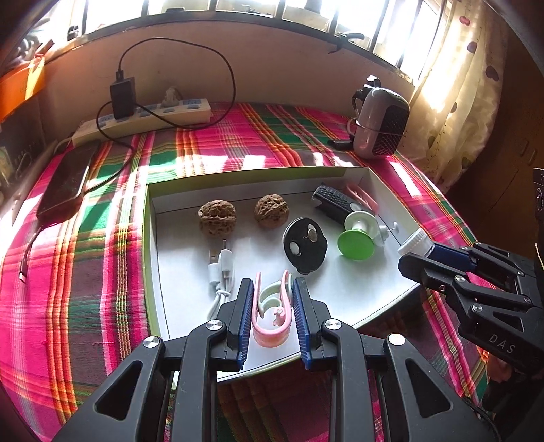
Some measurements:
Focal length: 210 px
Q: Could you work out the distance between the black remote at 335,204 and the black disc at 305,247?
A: Looks like 2.4 inches.
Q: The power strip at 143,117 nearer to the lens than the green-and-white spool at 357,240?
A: No
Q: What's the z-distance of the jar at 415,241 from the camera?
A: About 4.8 inches from the camera.
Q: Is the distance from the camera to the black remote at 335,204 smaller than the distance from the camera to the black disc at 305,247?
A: No
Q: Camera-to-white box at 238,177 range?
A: 6.9 inches from the camera.
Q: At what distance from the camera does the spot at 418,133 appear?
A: Roughly 21.9 inches from the viewpoint.
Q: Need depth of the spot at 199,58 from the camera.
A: 11.5 inches from the camera.
